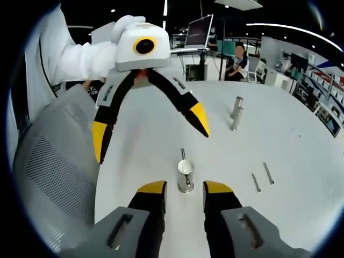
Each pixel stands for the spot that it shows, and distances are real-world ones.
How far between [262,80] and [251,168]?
3461 mm

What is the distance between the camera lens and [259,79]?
2.373m

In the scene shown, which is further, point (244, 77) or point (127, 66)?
point (244, 77)

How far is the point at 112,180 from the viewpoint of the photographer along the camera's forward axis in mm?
172

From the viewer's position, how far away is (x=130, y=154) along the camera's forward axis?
0.718 feet

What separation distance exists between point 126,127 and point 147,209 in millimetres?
257

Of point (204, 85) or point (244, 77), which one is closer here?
point (204, 85)

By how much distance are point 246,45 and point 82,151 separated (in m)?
5.692

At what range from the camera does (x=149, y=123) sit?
29.2 centimetres

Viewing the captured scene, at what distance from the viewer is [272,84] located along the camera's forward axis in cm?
207.7

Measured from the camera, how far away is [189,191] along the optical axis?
0.527ft

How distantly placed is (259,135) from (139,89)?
513mm

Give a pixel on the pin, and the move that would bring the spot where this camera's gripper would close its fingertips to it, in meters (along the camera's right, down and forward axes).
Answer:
(185, 178), offset (0.004, -0.008, 0.000)

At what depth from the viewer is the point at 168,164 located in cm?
20.0

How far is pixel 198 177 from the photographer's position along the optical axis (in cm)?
17.8

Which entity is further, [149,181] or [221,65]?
[221,65]

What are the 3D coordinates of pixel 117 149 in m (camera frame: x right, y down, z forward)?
(-0.140, 0.039, 0.230)

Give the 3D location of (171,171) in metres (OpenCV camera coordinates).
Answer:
(-0.012, 0.068, 0.190)
